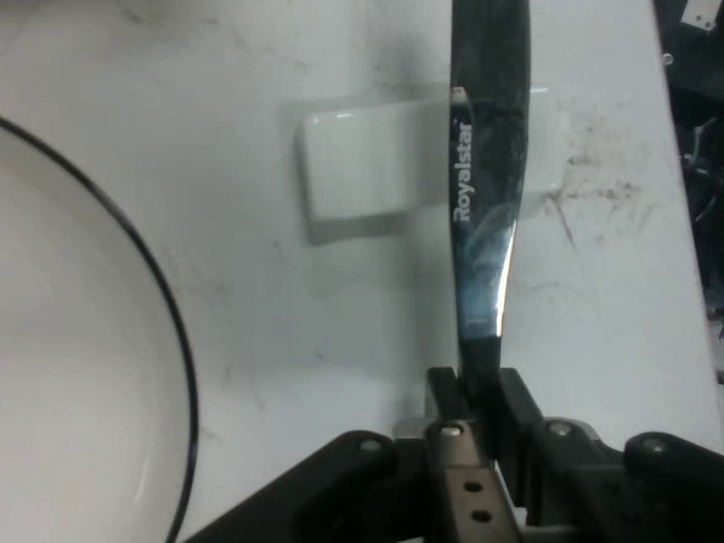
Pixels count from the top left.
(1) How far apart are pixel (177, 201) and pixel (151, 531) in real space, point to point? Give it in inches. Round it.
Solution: Estimated: 4 in.
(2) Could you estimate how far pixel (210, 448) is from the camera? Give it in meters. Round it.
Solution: I'd estimate 0.23 m.
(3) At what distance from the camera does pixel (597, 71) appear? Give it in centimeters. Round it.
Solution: The depth is 22 cm.
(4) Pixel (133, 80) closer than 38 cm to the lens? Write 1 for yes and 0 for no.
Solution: 1
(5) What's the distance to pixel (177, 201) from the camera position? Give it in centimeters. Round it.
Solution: 22 cm.
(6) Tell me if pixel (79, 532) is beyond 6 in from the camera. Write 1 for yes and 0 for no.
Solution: 1
